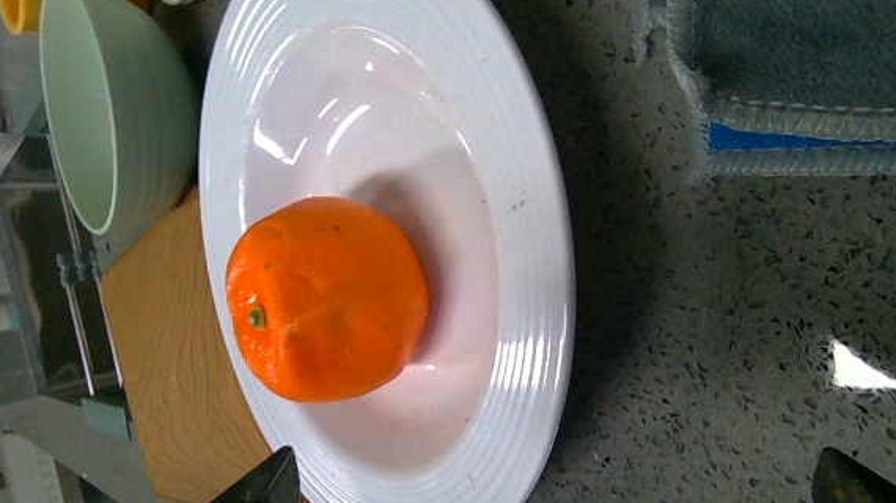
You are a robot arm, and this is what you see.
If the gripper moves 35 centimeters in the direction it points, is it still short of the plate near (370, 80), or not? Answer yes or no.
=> no
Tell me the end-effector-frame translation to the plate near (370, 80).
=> 5.2 centimeters left, 3.3 centimeters up, 16.4 centimeters forward
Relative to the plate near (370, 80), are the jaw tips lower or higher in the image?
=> lower
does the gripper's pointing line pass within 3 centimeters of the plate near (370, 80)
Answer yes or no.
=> no
